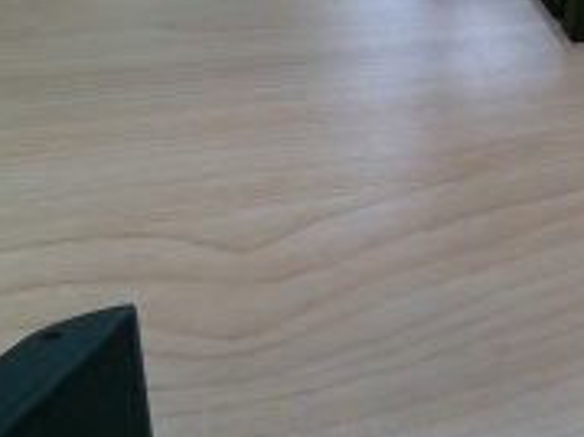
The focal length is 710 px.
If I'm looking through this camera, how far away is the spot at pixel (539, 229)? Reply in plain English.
The camera is 16.1 cm from the spot at pixel (539, 229).
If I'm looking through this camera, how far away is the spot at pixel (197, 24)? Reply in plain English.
The camera is 24.9 cm from the spot at pixel (197, 24).
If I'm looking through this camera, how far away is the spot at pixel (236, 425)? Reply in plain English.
The camera is 13.4 cm from the spot at pixel (236, 425).
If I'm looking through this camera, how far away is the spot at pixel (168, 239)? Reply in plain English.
The camera is 17.4 cm from the spot at pixel (168, 239).
